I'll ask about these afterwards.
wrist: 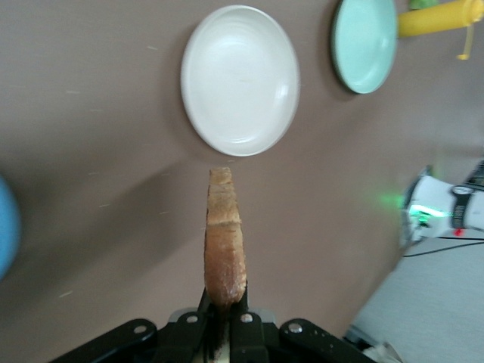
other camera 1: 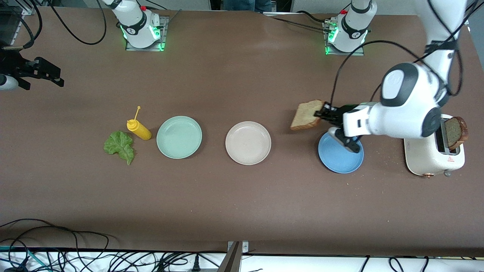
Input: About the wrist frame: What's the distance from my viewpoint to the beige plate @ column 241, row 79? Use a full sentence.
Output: Looking through the camera, the beige plate @ column 241, row 79 is about 43.0 cm away.
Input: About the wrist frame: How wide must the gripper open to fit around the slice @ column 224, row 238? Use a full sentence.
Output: Side to side, the width of the slice @ column 224, row 238 is about 1.7 cm.
